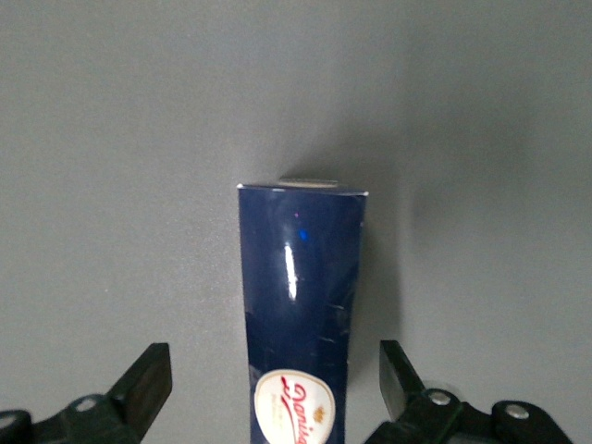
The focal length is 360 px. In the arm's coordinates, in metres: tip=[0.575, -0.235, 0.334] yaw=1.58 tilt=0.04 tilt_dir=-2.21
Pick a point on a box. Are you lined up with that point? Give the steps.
Box: pixel (302, 314)
Spot straight below the gripper: (271, 341)
Gap right in the image ~ 0.014 m
Gap up in the image ~ 0.023 m
Image right, in the arm's axes = (cos(yaw), sin(yaw)) = (cos(1.58), sin(1.58)) = (-0.009, 1.000)
Image up, in the arm's axes = (-sin(yaw), cos(yaw)) = (-1.000, -0.009)
Move = gap right * image right + gap up * image up = 0.014 * (-0.009, 1.000) + 0.023 * (-1.000, -0.009) = (-0.023, 0.014) m
New position = tip + move = (0.575, -0.235) + (-0.023, 0.014) = (0.552, -0.221) m
Length of the move = sqrt((-0.023)**2 + 0.014**2) = 0.027 m
Lined up (within 0.02 m)? 0.027 >= 0.02, so no
